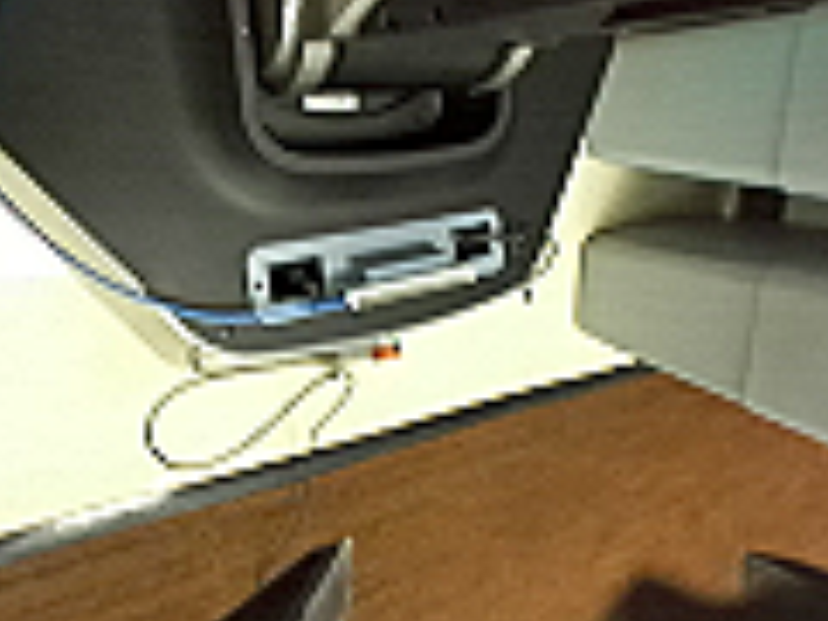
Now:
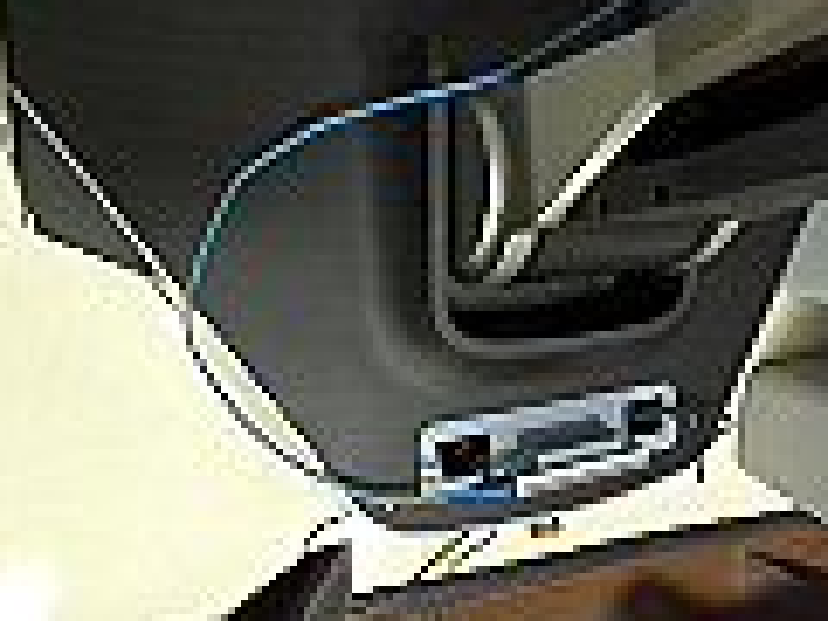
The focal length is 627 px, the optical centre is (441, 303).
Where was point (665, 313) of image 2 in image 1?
[485, 134]
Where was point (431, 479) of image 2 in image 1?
[262, 299]
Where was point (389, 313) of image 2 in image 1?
[199, 128]
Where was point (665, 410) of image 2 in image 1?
[492, 237]
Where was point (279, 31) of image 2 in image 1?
out of view
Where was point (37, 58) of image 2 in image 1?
out of view
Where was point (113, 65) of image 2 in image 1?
out of view
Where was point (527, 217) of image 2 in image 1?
[324, 0]
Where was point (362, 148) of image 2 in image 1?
out of view
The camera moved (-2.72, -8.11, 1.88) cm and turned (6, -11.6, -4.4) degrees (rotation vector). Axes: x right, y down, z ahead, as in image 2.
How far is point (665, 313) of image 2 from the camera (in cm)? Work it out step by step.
Match in image 1: (485, 134)
Lens distortion: small
Corrected for the turn = (485, 134) rotated by (-6, 11.6, 4.4) degrees = (624, 207)
Disparity in y = 207 - 313 = -106 px
Pixels from centre = 207 - 303 = -96 px
Depth = (focal length * move down - pixels from centre * move ahead) / disparity = (627 * (-8.11) - (-96) * 1.88) / (-106) = (-5084.97 - (-180.48)) / (-106) = -4904.49 / (-106) = 46.3 cm
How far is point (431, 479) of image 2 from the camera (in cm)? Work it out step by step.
Match in image 1: (262, 299)
Lens distortion: small
Corrected for the turn = (262, 299) rotated by (-6, 11.6, 4.4) degrees = (391, 355)
Disparity in y = 355 - 479 = -124 px
Pixels from centre = 355 - 303 = 52 px
Depth = (focal length * move down - pixels from centre * move ahead) / disparity = (627 * (-8.11) - 52 * 1.88) / (-124) = (-5084.97 - 97.76) / (-124) = -5182.73 / (-124) = 41.8 cm
